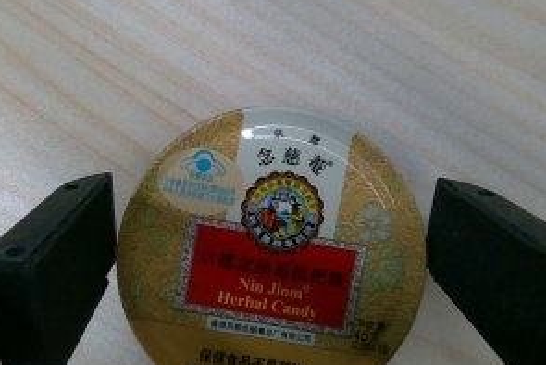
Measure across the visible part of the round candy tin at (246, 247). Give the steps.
Physical span ~ 6.1 cm
Edge pixels: (119, 245), (422, 250)
Apparent span = sqrt((422 - 119)**2 + (250 - 245)**2) = 303 px
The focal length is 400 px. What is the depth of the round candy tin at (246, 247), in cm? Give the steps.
Distance from the camera = focal length * physical span / apparent span = 400 * 6.1 / 303 = 8.1 cm
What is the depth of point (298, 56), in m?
0.112
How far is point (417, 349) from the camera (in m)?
0.114
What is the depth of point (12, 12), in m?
0.111
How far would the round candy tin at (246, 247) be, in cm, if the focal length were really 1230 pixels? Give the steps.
Distance from the camera = focal length * physical span / apparent span = 1230 * 6.1 / 303 = 24.8 cm
